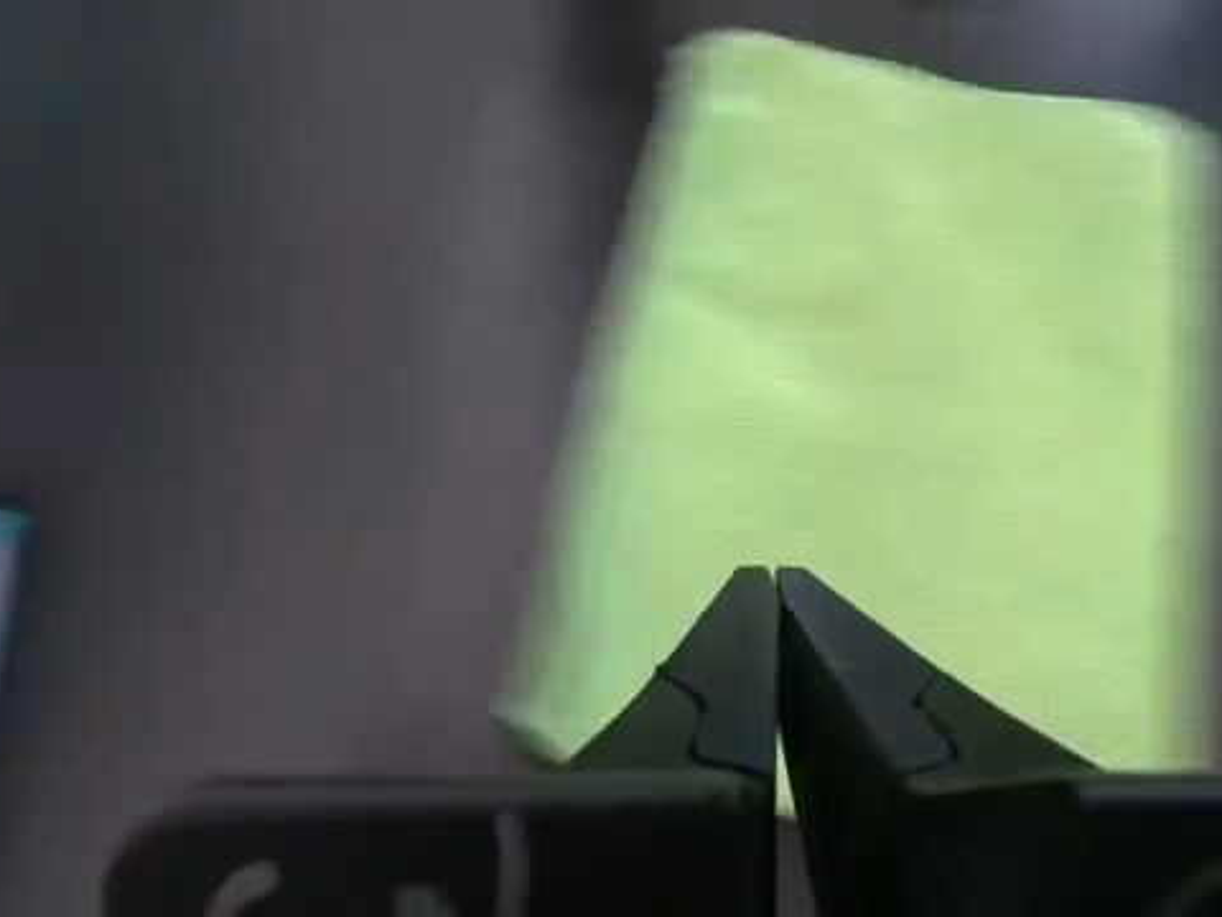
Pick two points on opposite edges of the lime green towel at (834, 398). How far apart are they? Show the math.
Physical size ~ 17.2 cm
Edge pixels: (582, 392), (1210, 409)
Size in pixels = sqrt((1210 - 582)**2 + (409 - 392)**2) = 628 px
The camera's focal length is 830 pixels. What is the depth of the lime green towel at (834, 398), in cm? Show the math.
Depth = focal length * physical size / size in pixels = 830 * 17.2 / 628 = 22.7 cm
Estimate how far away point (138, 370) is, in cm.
19.0
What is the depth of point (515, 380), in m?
0.201
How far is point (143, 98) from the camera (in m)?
0.211
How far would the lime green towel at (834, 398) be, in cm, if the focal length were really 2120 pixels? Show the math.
Depth = focal length * physical size / size in pixels = 2120 * 17.2 / 628 = 58.1 cm
